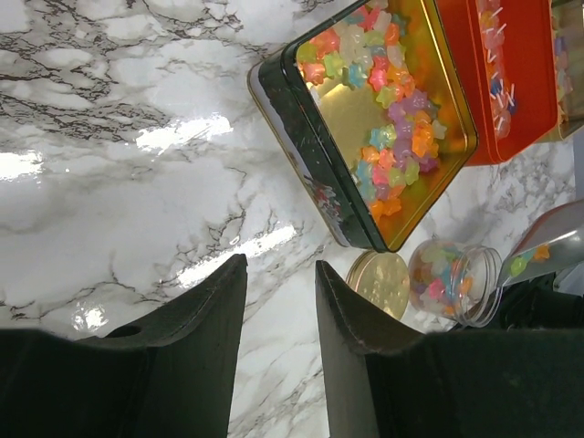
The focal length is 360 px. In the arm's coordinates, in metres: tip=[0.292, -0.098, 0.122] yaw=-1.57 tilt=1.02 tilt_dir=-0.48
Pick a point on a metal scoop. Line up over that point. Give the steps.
Metal scoop: pixel (558, 228)
Going straight down, the gripper lands at: (188, 249)
Gap right in the picture ≈ 0.332 m
Gap up in the picture ≈ 0.008 m
Picture right, in the arm's axes = (cos(yaw), sin(yaw)) = (cos(-1.57), sin(-1.57)) = (0.001, -1.000)
Picture up, in the arm's axes = (-sin(yaw), cos(yaw)) = (1.000, 0.001)
Move = gap right * picture right + gap up * picture up = 0.332 * (0.001, -1.000) + 0.008 * (1.000, 0.001) = (0.008, -0.332) m
New position = tip + move = (0.292, -0.098) + (0.008, -0.332) = (0.300, -0.430) m
Distance to move = sqrt(0.008^2 + (-0.332)^2) = 0.332 m
Lined up before the move (within 0.02 m)? 0.332 >= 0.02, so no
